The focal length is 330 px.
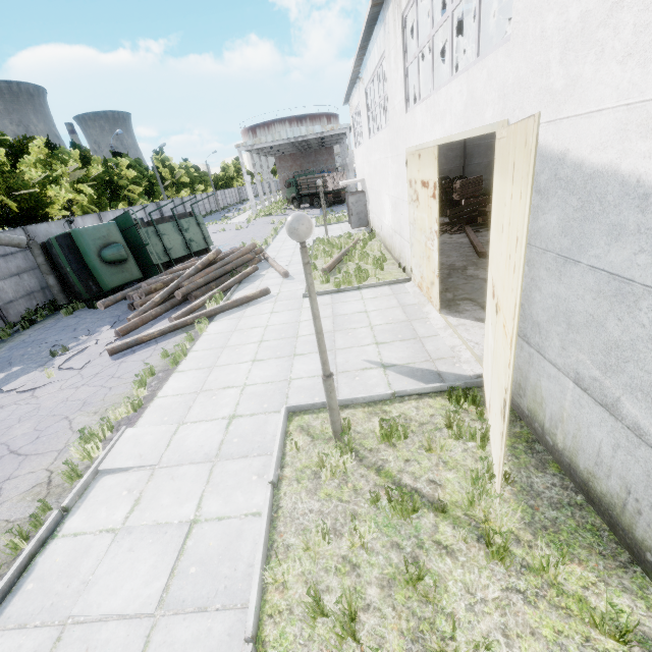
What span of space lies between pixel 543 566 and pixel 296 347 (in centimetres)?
605

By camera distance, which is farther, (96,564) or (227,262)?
(227,262)

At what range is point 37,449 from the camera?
616 centimetres

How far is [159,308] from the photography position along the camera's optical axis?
1197 cm

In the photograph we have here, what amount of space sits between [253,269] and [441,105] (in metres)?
10.5

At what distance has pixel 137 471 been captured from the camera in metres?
5.26

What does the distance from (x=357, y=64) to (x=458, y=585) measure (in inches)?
732

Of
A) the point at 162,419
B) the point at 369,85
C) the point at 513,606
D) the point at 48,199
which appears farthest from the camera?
the point at 48,199

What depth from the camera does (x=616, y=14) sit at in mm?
2553

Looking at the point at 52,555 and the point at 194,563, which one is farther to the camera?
the point at 52,555

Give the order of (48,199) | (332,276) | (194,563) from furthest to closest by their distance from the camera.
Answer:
(48,199)
(332,276)
(194,563)

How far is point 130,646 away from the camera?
3.18 meters

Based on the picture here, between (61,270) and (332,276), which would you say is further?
(61,270)

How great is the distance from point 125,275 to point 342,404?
13.7 m

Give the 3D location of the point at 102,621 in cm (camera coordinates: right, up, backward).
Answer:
(-234, -310, -341)

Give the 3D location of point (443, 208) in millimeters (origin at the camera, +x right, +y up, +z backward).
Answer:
(7337, 7337, -20328)

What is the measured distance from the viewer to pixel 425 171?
25.7ft

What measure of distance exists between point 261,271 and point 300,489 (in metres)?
12.6

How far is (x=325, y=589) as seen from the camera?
11.0ft

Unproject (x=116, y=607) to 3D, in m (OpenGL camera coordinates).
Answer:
(-2.24, -3.02, -3.49)

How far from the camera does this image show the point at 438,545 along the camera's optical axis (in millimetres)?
3566

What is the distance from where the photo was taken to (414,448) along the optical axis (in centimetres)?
480

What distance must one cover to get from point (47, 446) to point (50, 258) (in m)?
12.4
